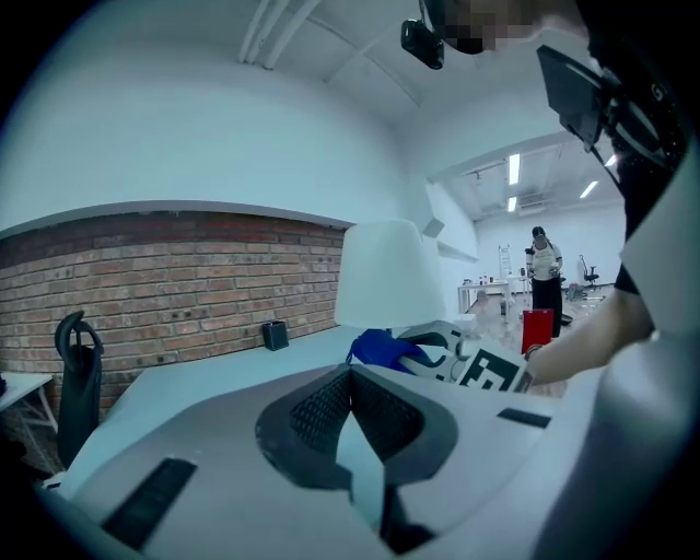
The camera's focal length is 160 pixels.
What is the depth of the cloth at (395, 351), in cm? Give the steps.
True size ≈ 13.0 cm
Edges: (352, 343), (428, 358)
Size in pixels = √((428 - 352)² + (358 - 343)²) = 77 px
Depth = focal length · true size / size in pixels = 160 · 13.0 / 77 = 27.0 cm
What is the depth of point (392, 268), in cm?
24.8
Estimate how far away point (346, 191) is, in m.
1.055
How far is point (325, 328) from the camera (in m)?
1.011
